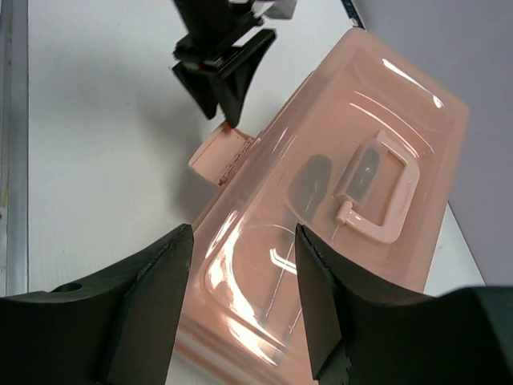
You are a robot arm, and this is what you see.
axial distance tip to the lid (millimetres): 225
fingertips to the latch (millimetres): 235
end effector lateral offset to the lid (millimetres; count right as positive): +138
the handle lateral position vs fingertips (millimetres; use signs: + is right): +120
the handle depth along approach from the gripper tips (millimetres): 112
